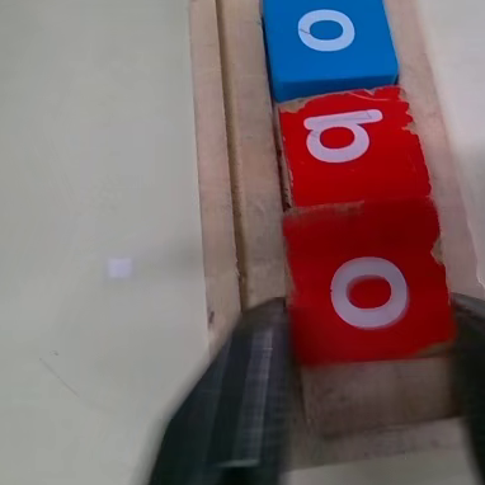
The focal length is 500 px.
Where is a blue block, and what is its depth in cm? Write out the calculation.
Location: (328, 34)
Edges: (266, 45), (388, 27)
Size in the image = √((388 − 266)² + (45 − 27)²) = 123 px
True size ≈ 3.2 cm
Depth = focal length × true size ÷ size in the image = 500 × 3.2 ÷ 123 = 13.0 cm
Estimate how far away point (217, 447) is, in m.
0.061
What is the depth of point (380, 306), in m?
0.094
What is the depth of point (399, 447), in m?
0.101
